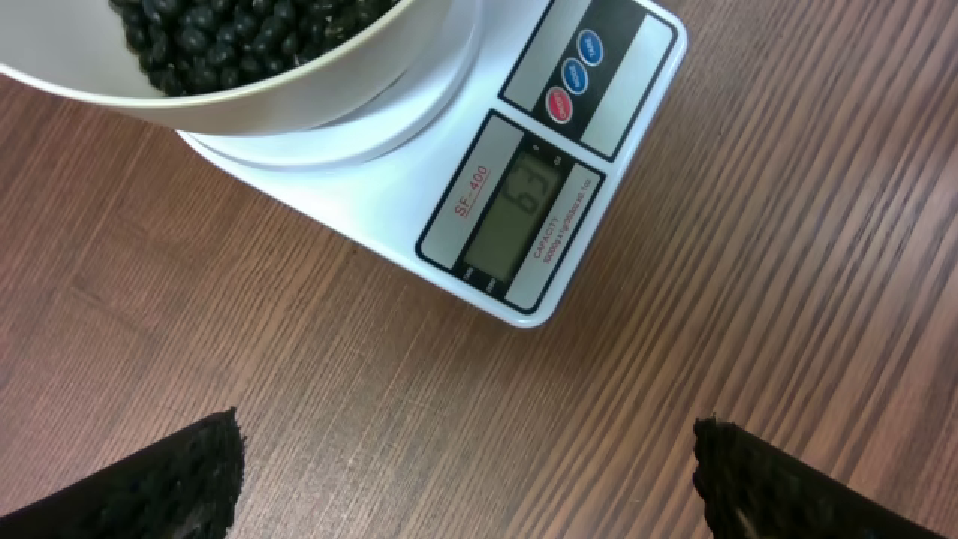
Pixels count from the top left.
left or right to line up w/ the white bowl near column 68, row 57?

left

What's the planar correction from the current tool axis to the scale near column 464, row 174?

left by 0.6 centimeters, up by 2.1 centimeters

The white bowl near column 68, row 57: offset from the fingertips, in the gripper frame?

left by 12.4 centimeters, up by 6.6 centimeters, forward by 8.8 centimeters

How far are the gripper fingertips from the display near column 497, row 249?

11.1 centimeters

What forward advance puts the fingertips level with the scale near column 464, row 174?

12.3 centimeters

